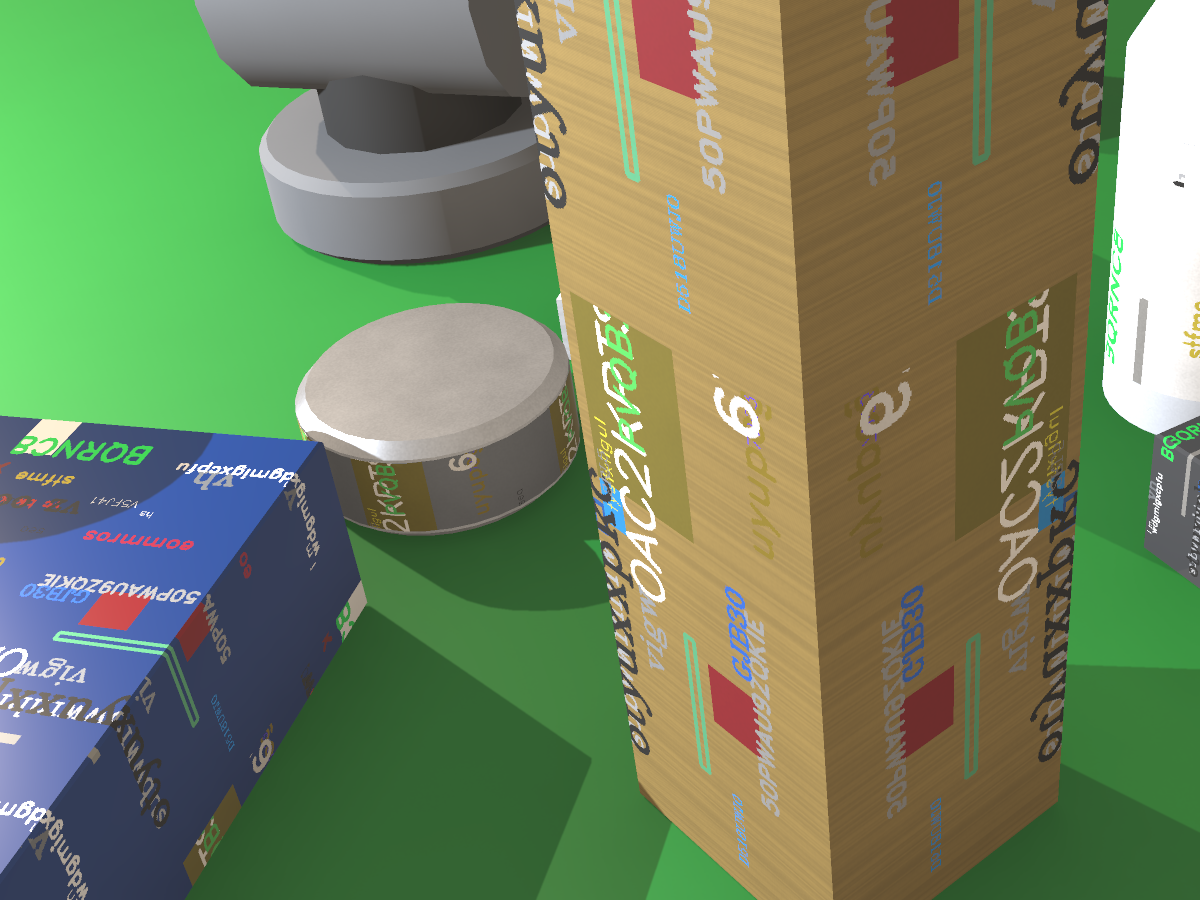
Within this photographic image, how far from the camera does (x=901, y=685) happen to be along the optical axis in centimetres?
30.1

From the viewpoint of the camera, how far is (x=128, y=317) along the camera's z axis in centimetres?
60.9

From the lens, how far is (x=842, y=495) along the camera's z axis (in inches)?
10.44

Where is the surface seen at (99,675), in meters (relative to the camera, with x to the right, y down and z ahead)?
(-0.111, 0.050, 0.352)

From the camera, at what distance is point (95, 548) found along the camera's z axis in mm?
391

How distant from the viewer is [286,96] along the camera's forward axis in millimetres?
775

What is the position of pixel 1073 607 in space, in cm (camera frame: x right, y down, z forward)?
(12.4, 4.1, 41.4)

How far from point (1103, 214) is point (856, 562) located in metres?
0.352

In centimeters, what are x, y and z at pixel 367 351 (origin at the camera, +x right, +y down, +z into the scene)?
(-7.3, -3.1, 49.7)

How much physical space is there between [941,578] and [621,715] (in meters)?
0.131

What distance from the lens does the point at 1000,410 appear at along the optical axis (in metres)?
0.283

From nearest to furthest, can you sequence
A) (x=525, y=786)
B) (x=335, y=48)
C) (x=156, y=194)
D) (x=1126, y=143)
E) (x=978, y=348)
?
1. (x=978, y=348)
2. (x=525, y=786)
3. (x=1126, y=143)
4. (x=335, y=48)
5. (x=156, y=194)

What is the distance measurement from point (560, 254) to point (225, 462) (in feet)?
0.515

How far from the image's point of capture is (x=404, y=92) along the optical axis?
23.70 inches

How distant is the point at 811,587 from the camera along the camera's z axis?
0.892 feet

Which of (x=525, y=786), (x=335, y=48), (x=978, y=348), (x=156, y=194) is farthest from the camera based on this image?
(x=156, y=194)

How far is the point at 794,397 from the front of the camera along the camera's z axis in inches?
9.86

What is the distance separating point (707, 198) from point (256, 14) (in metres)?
0.390

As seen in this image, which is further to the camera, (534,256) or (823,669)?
(534,256)

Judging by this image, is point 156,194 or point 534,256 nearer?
point 534,256

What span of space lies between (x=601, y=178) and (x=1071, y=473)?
111 millimetres

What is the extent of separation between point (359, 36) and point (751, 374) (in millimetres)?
368
